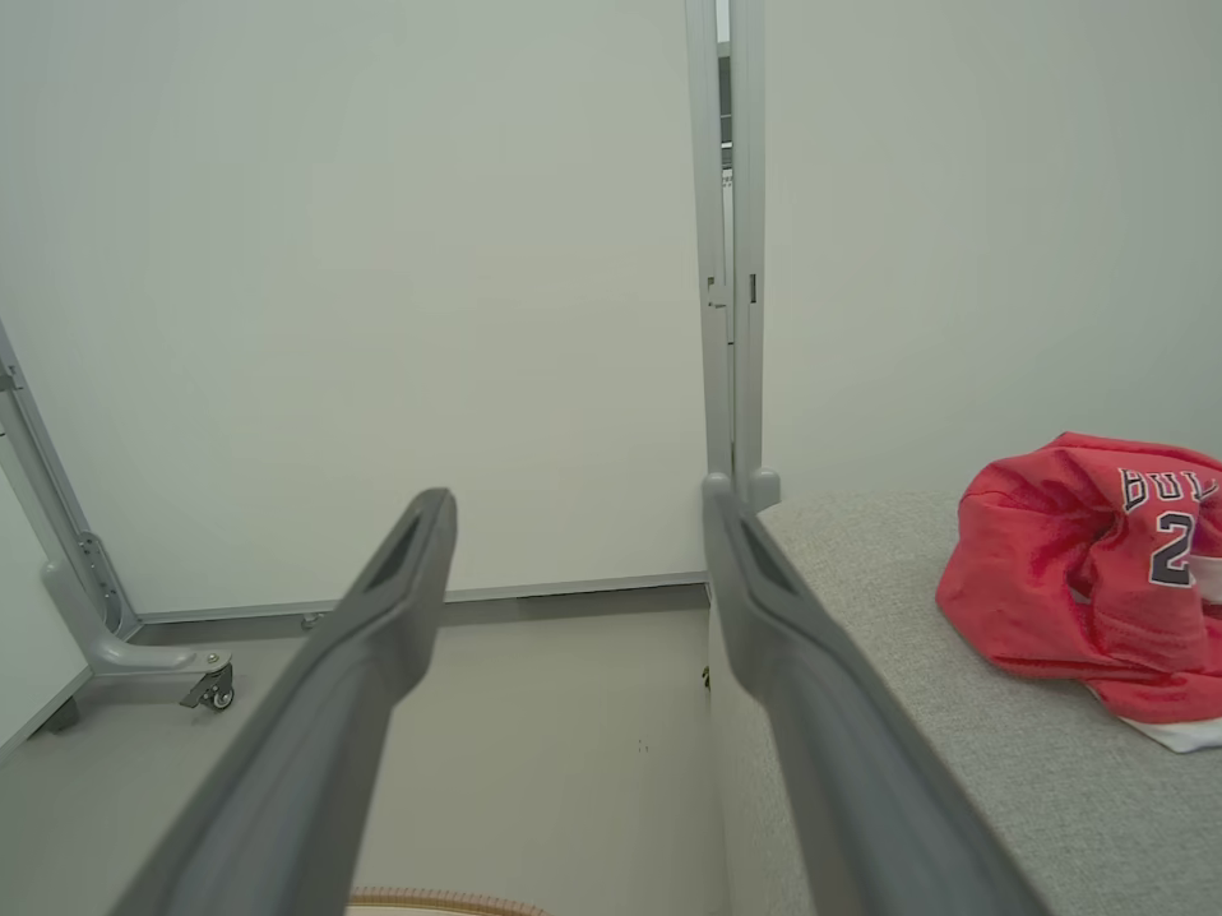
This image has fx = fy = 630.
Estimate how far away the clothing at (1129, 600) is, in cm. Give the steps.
Real span ≈ 12.1 cm
Edges: (1089, 686), (1198, 454)
Apparent span = sqrt((1198 - 1089)^2 + (686 - 454)^2) = 256 px
Depth = focal length * real span / apparent span = 630 * 12.1 / 256 = 29.8 cm
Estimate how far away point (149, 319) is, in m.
0.827
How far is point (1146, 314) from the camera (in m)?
0.735
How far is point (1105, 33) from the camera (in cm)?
63.5
